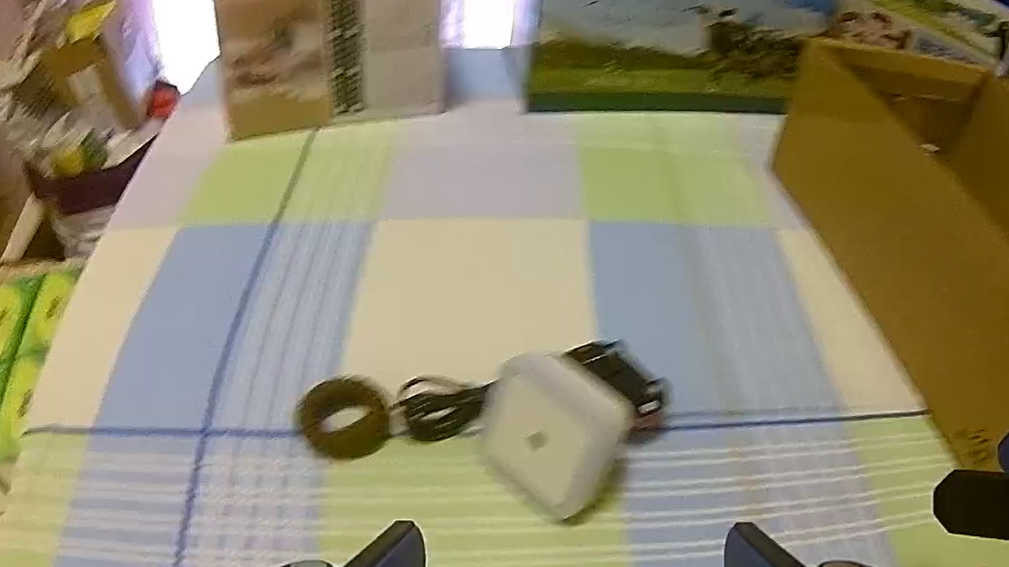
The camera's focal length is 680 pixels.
In the sentence 'the white square adapter is ___ than the tan product box at (330,24)', which word makes the sentence true, bigger or smaller?
Answer:
smaller
If arms enter from the left and right edges of the photo and the nearer arm always does the grasp, should the right arm take the tan product box at (330,24)?
Answer:
no
Suppose the tan product box at (330,24) gets bumped leftward in the photo. Does that move it toward the centre?
Answer:
no
If a gripper carried one of them right in front of its camera, which would leave more of the scene visible, the white square adapter or the tan product box at (330,24)?
Answer:
the white square adapter
